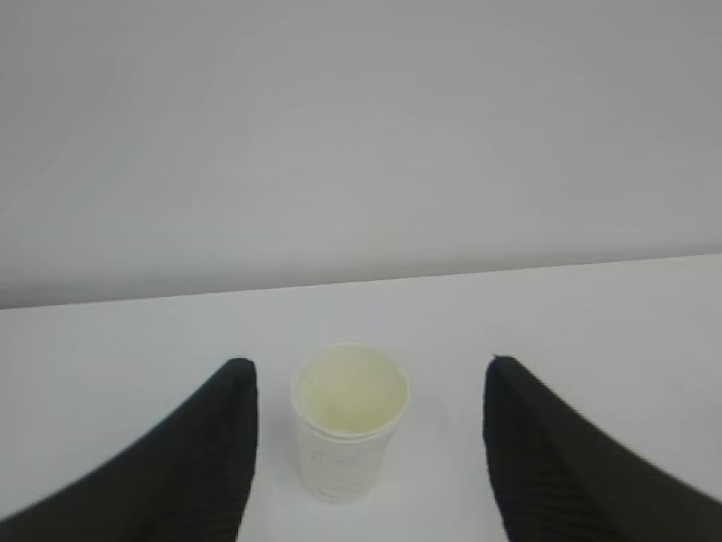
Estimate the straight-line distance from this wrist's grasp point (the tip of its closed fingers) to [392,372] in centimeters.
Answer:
23.2

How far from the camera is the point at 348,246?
1.823 ft

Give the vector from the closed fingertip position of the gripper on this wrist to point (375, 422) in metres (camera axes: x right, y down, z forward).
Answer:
(0.007, 0.076, 0.232)

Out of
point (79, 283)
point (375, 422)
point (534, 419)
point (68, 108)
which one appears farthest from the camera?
point (79, 283)

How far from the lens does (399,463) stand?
15.34 inches

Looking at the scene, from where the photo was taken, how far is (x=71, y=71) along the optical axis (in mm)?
402

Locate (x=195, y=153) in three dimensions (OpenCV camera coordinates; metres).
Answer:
(-0.136, -0.082, 0.459)

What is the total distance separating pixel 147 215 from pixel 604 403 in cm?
41.4

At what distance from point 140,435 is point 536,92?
0.41m

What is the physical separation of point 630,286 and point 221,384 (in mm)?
567

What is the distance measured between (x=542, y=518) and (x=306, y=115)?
0.40m

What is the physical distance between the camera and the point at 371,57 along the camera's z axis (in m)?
0.43

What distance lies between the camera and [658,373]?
1.585 feet

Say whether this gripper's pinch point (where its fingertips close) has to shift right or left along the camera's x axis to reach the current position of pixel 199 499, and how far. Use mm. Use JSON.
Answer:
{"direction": "left", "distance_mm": 26}

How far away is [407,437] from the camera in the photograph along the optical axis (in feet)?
1.34

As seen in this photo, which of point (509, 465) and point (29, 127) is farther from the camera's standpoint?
point (29, 127)

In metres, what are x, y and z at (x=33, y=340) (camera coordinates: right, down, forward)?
(-0.264, 0.071, 0.451)

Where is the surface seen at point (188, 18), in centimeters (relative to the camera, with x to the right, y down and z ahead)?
(-12.1, -16.4, 39.3)

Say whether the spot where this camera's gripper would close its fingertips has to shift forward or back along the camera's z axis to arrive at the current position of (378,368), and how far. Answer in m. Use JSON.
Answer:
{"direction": "forward", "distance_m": 0.236}

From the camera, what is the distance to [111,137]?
43.7 centimetres

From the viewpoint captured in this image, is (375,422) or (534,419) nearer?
(534,419)

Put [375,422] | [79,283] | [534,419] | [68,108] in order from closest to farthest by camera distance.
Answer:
[534,419] → [375,422] → [68,108] → [79,283]

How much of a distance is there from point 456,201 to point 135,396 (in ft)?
1.08

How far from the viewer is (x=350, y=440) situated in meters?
0.31

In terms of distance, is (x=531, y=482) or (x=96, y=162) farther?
(x=96, y=162)

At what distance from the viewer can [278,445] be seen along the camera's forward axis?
1.288 feet

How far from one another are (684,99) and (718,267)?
0.708ft
